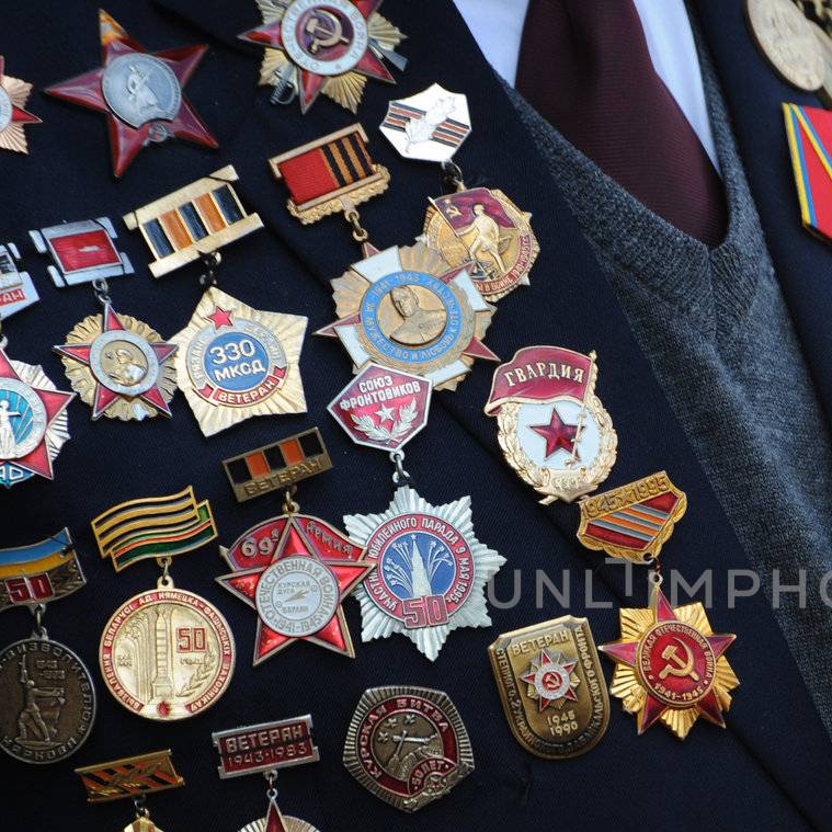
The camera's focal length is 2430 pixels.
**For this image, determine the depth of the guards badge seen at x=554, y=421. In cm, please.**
71.7

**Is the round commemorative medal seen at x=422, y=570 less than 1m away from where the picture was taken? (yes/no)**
yes

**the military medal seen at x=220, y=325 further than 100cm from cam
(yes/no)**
no

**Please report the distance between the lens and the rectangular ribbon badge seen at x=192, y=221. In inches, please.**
27.8

